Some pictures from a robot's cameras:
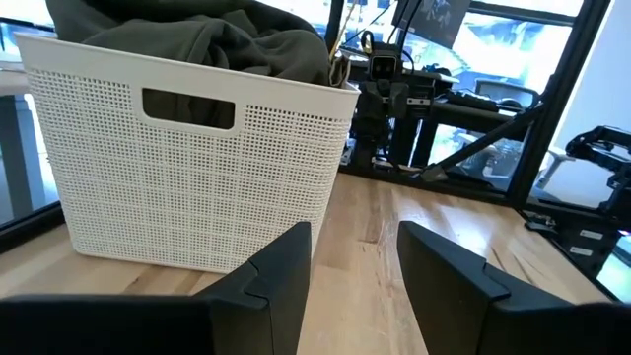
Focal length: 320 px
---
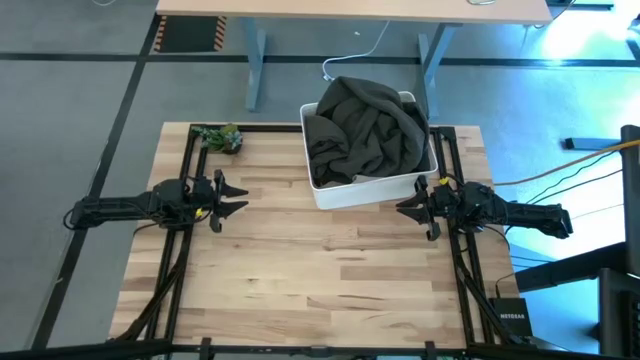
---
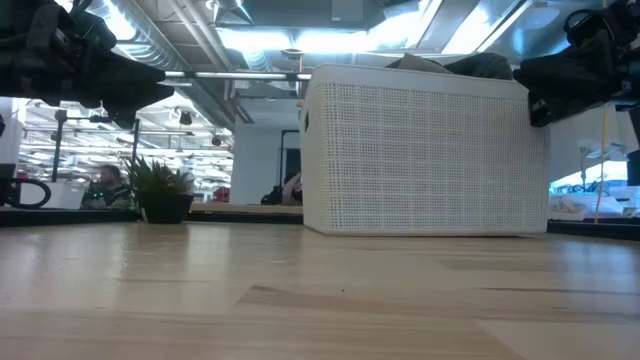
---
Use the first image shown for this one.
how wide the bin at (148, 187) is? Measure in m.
0.264
